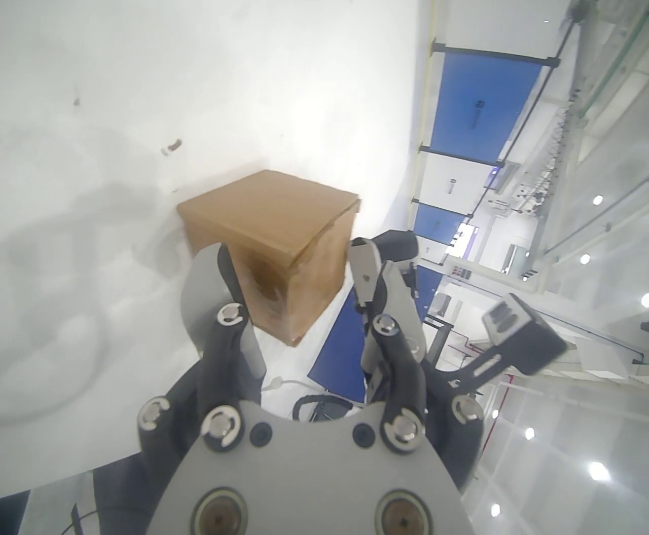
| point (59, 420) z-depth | 12.1 cm |
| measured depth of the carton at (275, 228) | 12.4 cm |
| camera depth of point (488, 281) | 518.6 cm |
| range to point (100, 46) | 8.2 cm |
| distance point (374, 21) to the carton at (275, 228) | 27.0 cm |
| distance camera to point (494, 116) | 270.0 cm |
